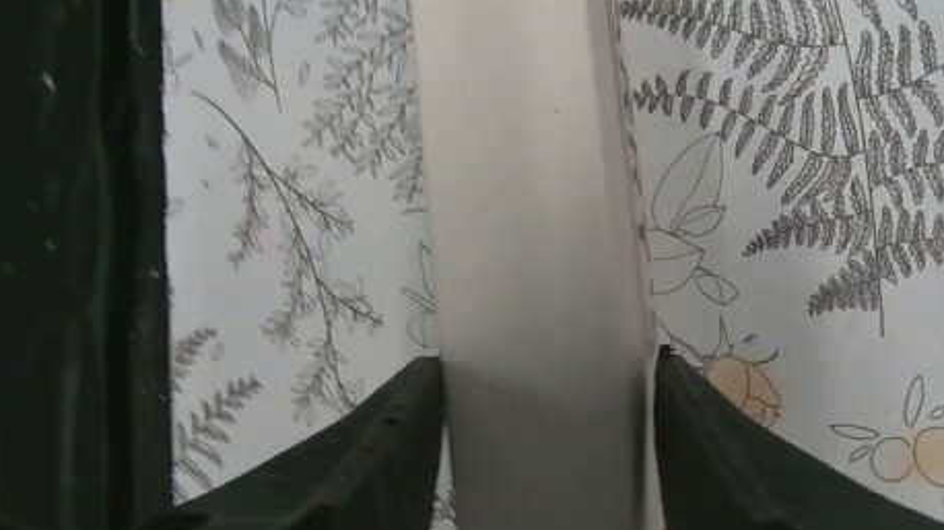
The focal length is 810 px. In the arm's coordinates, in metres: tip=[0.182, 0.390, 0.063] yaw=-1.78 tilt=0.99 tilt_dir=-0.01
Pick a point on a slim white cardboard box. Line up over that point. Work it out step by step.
Slim white cardboard box: at (534, 199)
Going straight down, the gripper lands at: (547, 375)
Gap right in the picture ≈ 0.002 m
Gap up in the picture ≈ 0.030 m
Picture right, in the arm's axes = (cos(yaw), sin(yaw)) = (cos(-1.78), sin(-1.78)) = (-0.208, -0.978)
Picture up, in the arm's axes = (-sin(yaw), cos(yaw)) = (0.978, -0.208)
Move = gap right × picture right + gap up × picture up = 0.002 × (-0.208, -0.978) + 0.030 × (0.978, -0.208) = (0.029, -0.008) m
New position = tip + move = (0.182, 0.390) + (0.029, -0.008) = (0.211, 0.382) m
Length of the move = √(0.029² + (-0.008)²) = 0.030 m
Already lined up (within 0.02 m)? 0.030 ≥ 0.02, so no
